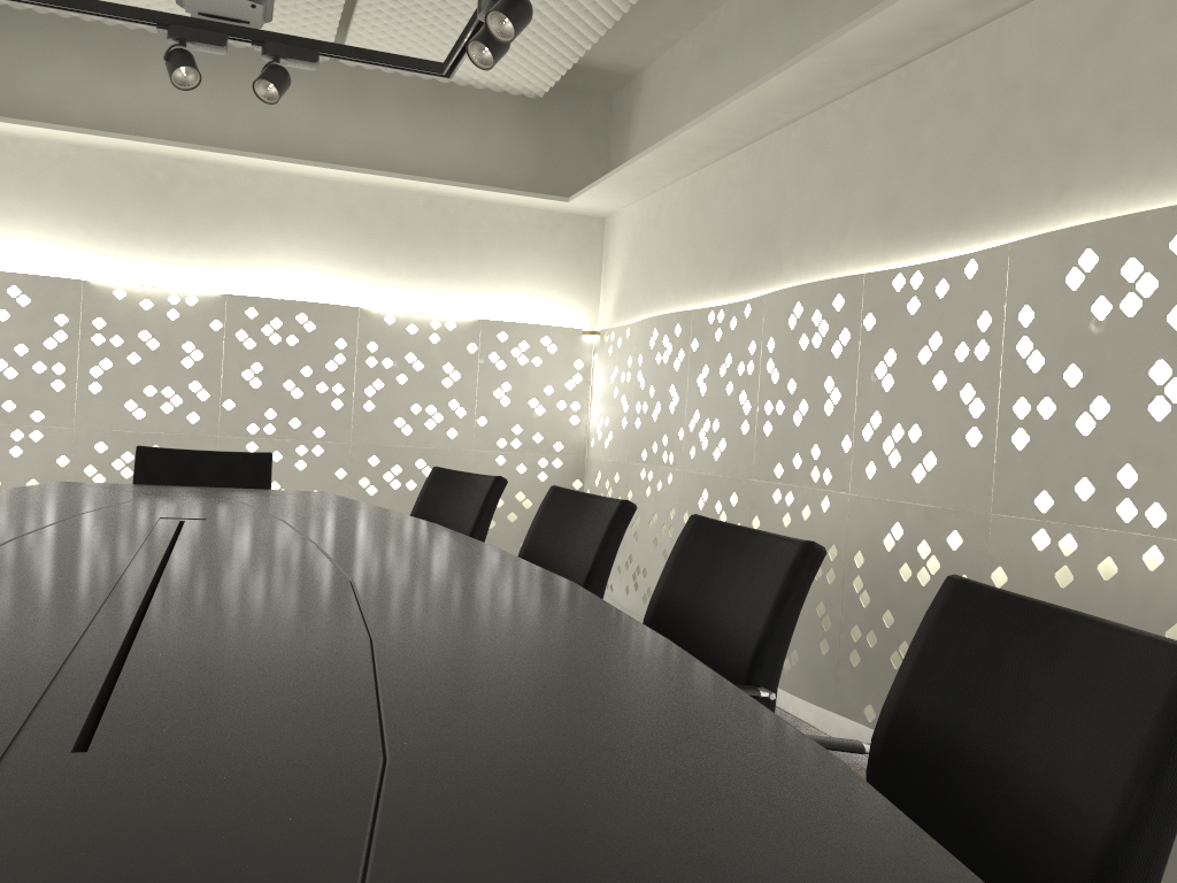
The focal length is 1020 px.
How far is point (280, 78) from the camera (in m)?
3.235
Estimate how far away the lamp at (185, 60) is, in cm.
319.2
